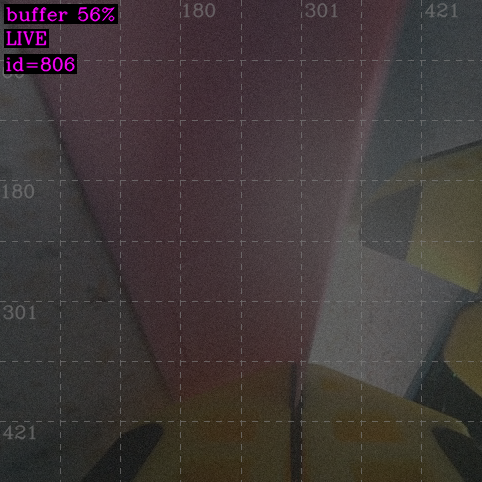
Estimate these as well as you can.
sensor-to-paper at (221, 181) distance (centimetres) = 8.3
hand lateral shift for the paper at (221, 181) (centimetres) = 1.6 to the left
